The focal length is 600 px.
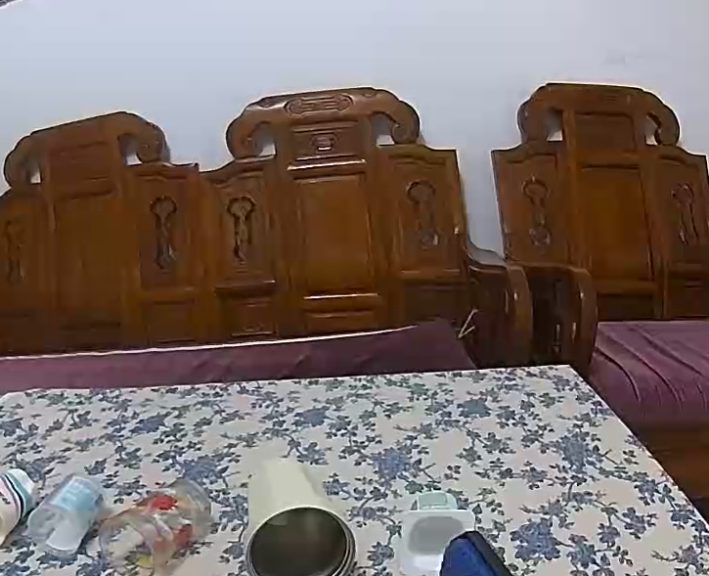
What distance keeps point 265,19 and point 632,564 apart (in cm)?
157.9

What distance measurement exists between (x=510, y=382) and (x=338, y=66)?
106.7 cm

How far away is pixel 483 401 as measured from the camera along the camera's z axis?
848 millimetres

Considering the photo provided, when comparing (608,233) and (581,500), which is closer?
(581,500)

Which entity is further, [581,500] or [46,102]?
[46,102]

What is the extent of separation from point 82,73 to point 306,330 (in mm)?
1017

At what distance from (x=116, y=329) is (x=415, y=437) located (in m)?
1.142

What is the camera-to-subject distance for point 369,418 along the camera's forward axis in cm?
81.1

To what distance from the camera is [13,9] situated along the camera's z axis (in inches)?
61.32

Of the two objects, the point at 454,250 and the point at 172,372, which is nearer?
the point at 172,372

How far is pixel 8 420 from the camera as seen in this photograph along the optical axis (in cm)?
82.6

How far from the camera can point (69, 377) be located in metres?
1.355

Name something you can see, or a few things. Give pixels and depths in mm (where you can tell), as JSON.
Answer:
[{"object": "small white cup", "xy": [433, 532], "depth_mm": 526}, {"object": "cream steel-lined tumbler", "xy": [295, 532], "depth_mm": 482}, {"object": "clear plastic cup", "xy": [67, 500]}]

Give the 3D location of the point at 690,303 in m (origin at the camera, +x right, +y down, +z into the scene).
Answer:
(0.996, 0.008, 1.567)

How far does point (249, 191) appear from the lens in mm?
1624

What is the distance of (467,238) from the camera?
1.585 metres

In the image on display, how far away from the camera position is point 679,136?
1592mm

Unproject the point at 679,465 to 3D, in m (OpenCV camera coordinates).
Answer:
(0.653, 0.304, 1.018)
